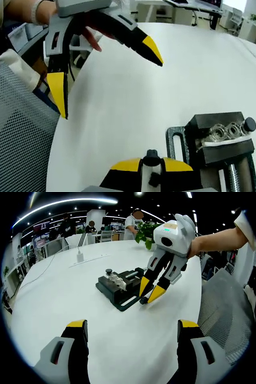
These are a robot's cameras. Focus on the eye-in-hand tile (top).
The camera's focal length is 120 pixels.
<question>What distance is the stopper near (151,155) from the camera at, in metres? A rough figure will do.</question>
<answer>about 0.12 metres</answer>
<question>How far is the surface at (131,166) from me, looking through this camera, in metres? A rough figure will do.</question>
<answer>about 0.08 metres</answer>
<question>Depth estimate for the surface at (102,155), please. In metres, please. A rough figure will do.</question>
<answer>about 0.15 metres</answer>
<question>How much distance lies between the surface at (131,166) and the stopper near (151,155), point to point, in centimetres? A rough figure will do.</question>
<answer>about 4 centimetres</answer>
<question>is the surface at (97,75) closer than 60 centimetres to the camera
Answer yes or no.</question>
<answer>yes</answer>
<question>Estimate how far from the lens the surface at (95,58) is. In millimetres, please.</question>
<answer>about 313 millimetres</answer>
